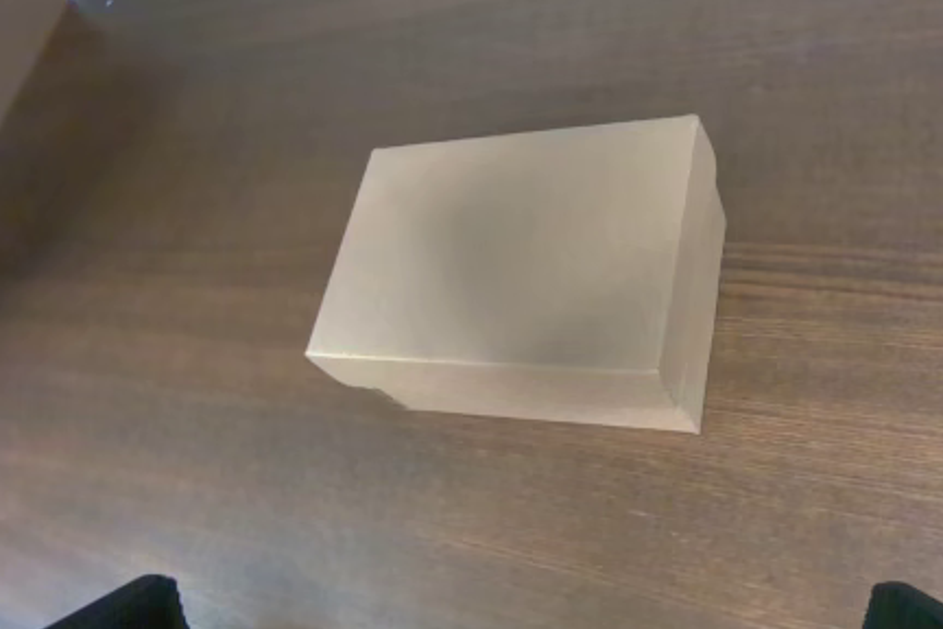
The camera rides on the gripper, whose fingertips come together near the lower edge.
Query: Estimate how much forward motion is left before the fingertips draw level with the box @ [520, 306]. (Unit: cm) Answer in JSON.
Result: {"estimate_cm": 24.7}
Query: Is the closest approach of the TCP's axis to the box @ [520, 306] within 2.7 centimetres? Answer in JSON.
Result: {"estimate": false}
